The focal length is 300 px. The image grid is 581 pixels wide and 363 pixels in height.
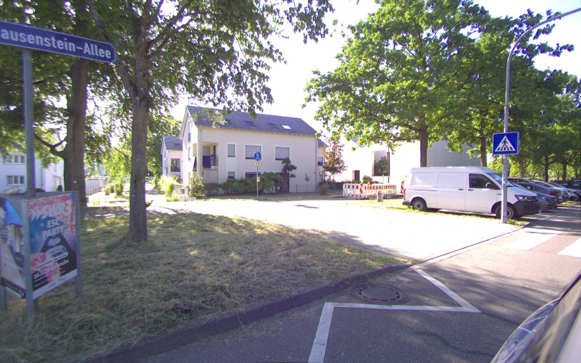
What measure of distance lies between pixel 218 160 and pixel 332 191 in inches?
518

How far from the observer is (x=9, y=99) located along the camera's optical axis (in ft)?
45.7

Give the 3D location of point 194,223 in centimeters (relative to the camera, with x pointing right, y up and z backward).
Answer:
(-267, -128, -871)

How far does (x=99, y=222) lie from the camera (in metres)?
9.10

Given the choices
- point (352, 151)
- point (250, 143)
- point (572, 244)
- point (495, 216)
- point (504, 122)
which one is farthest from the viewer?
point (352, 151)

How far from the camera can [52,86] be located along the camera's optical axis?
254 inches

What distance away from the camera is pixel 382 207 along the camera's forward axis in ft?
49.3

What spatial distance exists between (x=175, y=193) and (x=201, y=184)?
18.7 feet

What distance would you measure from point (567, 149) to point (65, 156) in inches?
2130

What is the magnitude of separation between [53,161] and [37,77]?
77.4 feet

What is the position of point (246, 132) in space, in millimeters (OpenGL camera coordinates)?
(-4384, 4788, -33127)

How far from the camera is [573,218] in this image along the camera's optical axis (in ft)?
38.9

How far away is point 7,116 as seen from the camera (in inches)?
521

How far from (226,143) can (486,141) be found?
81.3 ft

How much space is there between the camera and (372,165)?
175 ft

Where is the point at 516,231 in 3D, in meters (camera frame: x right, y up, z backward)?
(6.68, -1.50, -8.75)

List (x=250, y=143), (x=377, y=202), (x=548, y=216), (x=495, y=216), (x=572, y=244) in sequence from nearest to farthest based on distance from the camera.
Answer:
(x=572, y=244)
(x=495, y=216)
(x=548, y=216)
(x=377, y=202)
(x=250, y=143)

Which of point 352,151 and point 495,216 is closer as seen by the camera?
point 495,216

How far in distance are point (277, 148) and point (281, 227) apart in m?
26.9

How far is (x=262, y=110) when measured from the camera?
24.0ft

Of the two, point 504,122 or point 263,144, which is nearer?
point 504,122

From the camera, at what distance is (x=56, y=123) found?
15.9m

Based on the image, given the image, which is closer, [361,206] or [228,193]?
[361,206]
